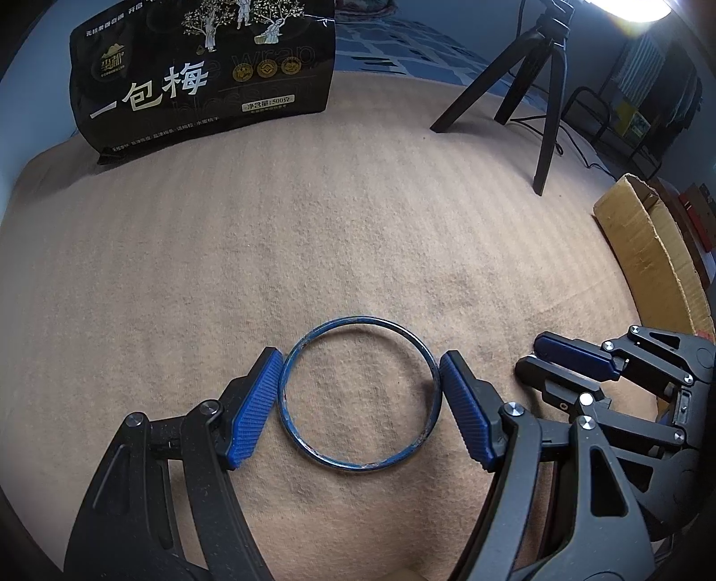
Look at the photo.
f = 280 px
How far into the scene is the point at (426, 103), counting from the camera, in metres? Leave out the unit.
0.257
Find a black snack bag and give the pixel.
(201, 75)
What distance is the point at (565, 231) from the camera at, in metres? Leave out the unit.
0.193
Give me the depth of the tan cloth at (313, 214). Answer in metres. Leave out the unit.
0.158
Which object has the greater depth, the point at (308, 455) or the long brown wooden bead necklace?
Not in view
